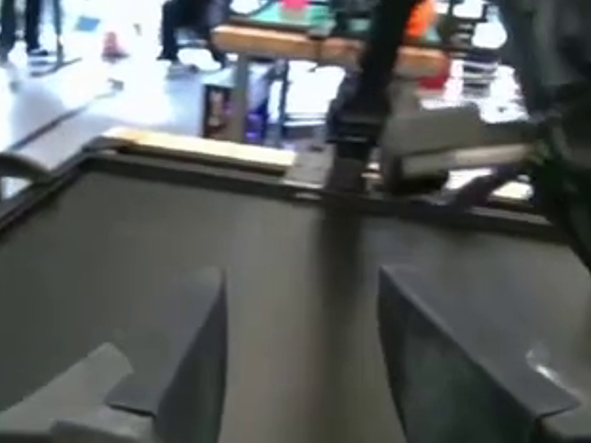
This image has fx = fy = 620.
farther item, point (318, 274) vs point (173, 71) ... point (173, 71)
point (59, 272) camera range ... 579 millimeters
point (10, 23) or point (257, 423) in front ... point (257, 423)
